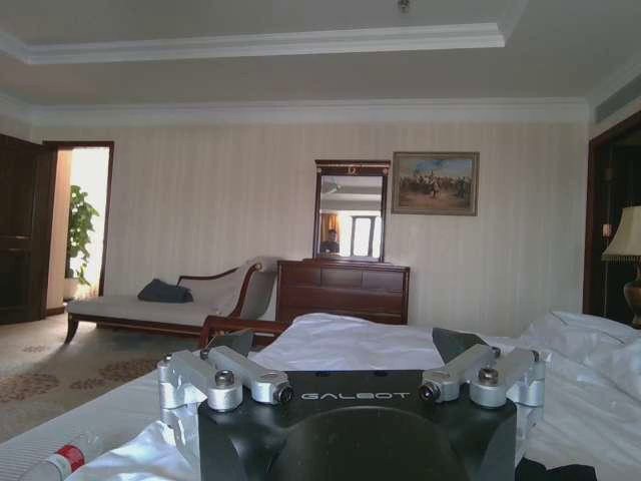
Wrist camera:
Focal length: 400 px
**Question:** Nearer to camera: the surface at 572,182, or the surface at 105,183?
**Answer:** The surface at 572,182

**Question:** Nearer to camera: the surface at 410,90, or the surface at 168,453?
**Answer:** The surface at 168,453

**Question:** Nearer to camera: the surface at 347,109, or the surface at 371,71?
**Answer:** The surface at 371,71

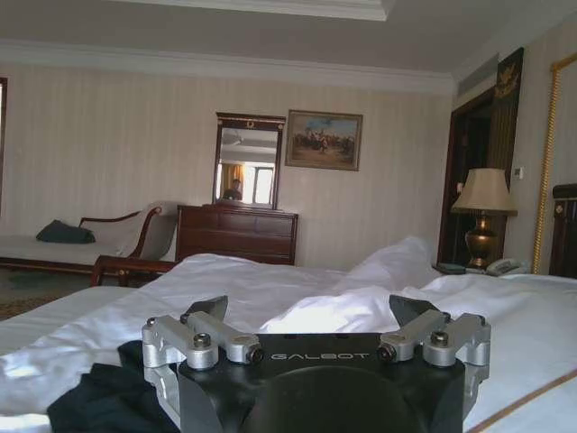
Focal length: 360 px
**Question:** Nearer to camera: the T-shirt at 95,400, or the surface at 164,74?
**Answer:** The T-shirt at 95,400

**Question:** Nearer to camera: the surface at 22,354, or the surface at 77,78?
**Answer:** The surface at 22,354

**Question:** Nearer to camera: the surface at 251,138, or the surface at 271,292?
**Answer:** The surface at 271,292

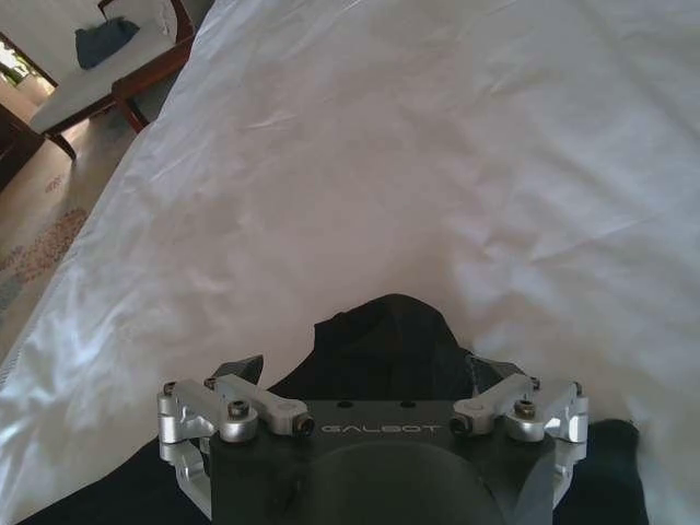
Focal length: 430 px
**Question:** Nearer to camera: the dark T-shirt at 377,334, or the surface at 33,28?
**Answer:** The dark T-shirt at 377,334

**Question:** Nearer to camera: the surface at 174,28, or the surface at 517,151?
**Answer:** The surface at 517,151

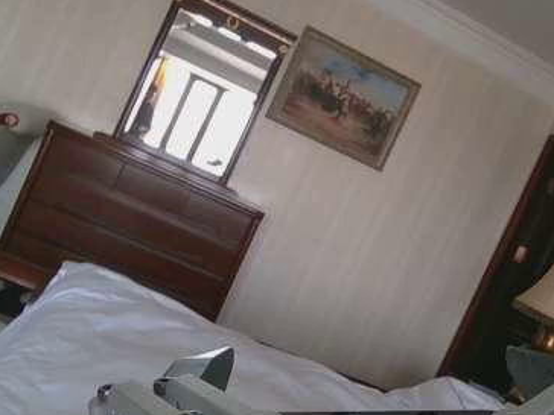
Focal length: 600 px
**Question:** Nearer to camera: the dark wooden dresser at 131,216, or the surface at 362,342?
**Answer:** The dark wooden dresser at 131,216

